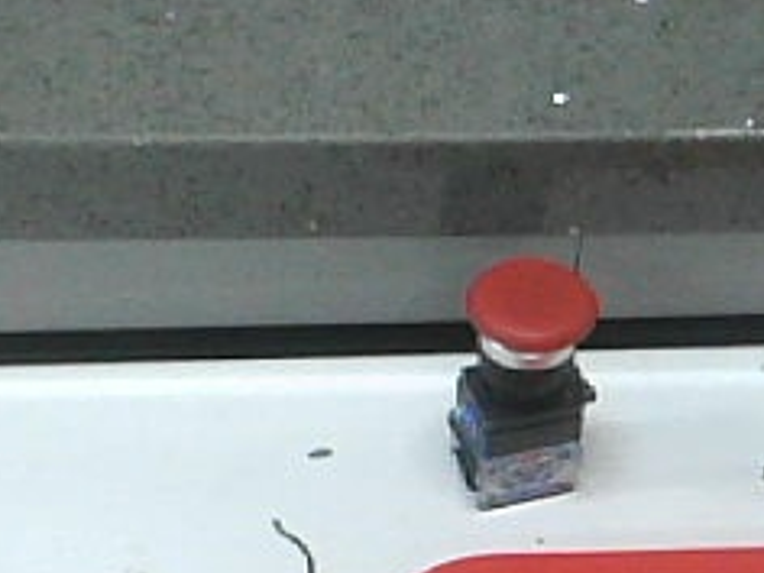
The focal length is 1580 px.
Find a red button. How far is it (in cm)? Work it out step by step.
Pixel: (529, 305)
Endpoints: (467, 305), (597, 305)
Size in the image = 597 - 467 = 130 px
Actual size: about 3.7 cm
Distance from the camera = focal length * actual size / size in the image = 1580 * 3.7 / 130 = 45.0 cm
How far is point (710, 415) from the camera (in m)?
0.53
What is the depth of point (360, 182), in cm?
49.0
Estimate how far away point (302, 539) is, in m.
0.49
